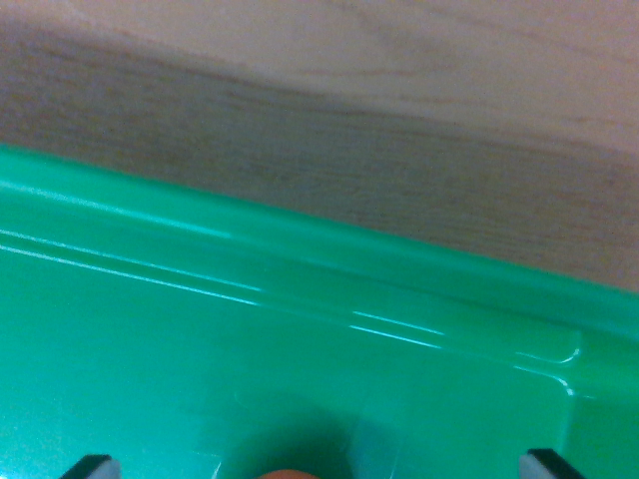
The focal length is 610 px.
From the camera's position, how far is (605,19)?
29.1 centimetres

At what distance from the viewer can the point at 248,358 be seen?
0.918 ft

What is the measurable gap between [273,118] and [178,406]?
140 millimetres

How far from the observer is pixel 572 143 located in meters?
0.289

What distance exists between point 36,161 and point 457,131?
0.193m

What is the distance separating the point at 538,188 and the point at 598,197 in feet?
0.092

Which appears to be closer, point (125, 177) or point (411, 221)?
point (125, 177)

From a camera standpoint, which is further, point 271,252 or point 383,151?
point 383,151

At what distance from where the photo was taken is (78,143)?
287mm

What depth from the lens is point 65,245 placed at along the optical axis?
0.279 metres

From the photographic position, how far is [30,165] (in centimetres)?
15.4

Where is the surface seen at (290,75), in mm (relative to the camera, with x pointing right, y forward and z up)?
(-16, 289, 81)

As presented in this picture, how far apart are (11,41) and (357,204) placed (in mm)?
180

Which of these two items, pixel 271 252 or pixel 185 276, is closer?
pixel 271 252

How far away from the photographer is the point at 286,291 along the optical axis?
0.920ft

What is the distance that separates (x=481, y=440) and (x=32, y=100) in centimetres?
26.0

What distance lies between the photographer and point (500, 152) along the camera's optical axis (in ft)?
0.946

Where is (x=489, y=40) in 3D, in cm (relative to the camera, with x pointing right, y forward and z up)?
(7.8, 29.0, 9.7)

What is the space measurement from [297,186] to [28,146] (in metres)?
0.126

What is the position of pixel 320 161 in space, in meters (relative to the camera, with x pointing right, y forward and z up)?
(-0.001, 0.288, 0.040)

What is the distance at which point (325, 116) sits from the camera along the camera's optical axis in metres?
0.288
